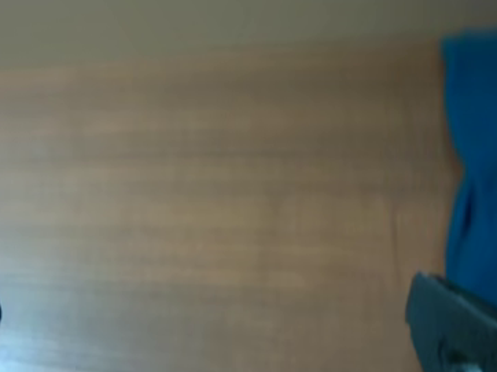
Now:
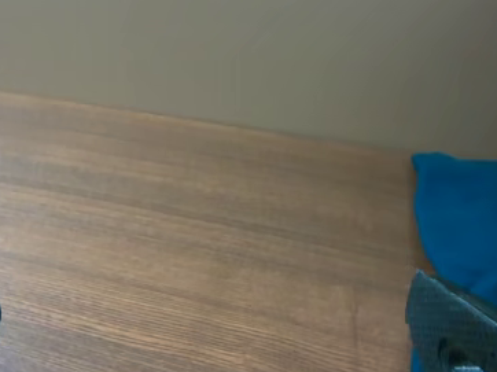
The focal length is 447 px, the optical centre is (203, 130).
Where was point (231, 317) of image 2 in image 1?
[287, 243]
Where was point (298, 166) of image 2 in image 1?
[328, 79]
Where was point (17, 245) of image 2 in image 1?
[99, 216]
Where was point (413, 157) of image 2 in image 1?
[442, 43]
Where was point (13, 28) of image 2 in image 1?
[30, 8]
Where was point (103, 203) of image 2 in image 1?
[159, 161]
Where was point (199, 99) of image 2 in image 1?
[221, 31]
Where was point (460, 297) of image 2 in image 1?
on the gripper
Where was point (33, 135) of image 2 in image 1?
[81, 106]
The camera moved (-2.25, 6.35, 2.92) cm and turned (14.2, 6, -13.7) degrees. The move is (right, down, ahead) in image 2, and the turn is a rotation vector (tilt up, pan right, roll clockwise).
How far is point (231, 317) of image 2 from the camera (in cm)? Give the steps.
In image 1: (287, 243)
Lens distortion: small
Corrected for the turn = (287, 243) rotated by (-14.2, -6, 13.7) degrees = (200, 382)
Parallax in y = 382 - 317 = 65 px
Pixels from centre = 382 - 130 = 252 px
Depth = (focal length × move down - pixels from centre × move ahead) / parallax = (447 × 6.35 - 252 × 2.92) / 65 = (2838.45 - 735.84) / 65 = 2102.61 / 65 = 32.3 cm
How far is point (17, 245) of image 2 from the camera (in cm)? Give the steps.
In image 1: (99, 216)
Lens distortion: small
Corrected for the turn = (99, 216) rotated by (-14.2, -6, 13.7) degrees = (4, 306)
Parallax in y = 306 - 245 = 61 px
Pixels from centre = 306 - 130 = 176 px
Depth = (focal length × move down - pixels from centre × move ahead) / parallax = (447 × 6.35 - 176 × 2.92) / 61 = (2838.45 - 513.92) / 61 = 2324.53 / 61 = 38.1 cm
